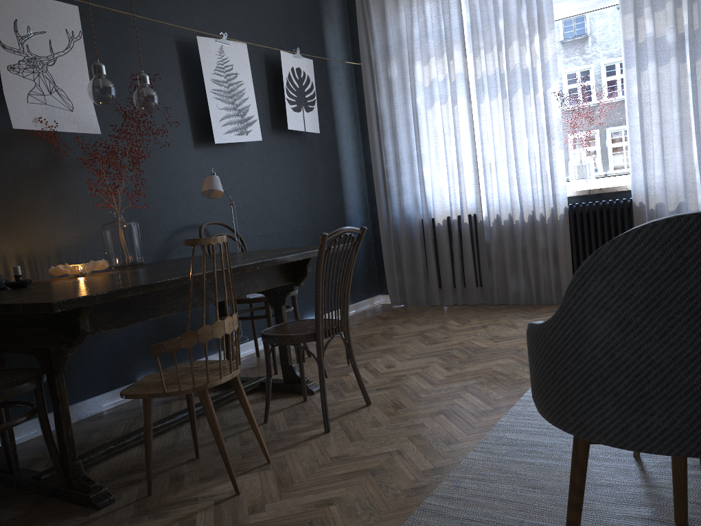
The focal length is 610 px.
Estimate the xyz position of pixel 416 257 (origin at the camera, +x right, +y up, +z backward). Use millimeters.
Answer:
(562, 49, -5188)

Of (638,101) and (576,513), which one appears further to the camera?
(638,101)

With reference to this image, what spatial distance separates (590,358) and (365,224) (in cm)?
438

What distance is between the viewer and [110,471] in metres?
2.32

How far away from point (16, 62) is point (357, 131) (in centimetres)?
314

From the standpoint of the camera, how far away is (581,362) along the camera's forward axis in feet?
4.01

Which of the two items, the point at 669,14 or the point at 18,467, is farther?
the point at 669,14

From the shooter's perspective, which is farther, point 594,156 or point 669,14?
point 594,156

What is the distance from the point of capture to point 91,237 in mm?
3196

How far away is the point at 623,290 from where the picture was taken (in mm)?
1118

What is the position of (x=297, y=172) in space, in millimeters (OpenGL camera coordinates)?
(-409, 703, -4723)

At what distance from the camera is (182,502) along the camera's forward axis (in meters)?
1.98

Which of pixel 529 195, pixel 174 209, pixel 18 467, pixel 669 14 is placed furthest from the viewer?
pixel 529 195

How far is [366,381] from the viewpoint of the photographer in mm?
3135

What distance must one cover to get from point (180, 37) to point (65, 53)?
919 millimetres

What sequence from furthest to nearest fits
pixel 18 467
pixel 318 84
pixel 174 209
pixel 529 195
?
pixel 318 84 > pixel 529 195 > pixel 174 209 > pixel 18 467

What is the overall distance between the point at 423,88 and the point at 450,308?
1802 millimetres

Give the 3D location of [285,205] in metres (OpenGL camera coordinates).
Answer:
(-0.48, 0.43, -4.58)

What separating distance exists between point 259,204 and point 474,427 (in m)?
2.51

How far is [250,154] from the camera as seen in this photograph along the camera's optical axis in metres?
4.28

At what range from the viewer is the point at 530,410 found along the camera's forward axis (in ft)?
8.00

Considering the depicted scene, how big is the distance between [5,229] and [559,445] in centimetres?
255

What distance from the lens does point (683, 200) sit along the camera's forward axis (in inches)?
161
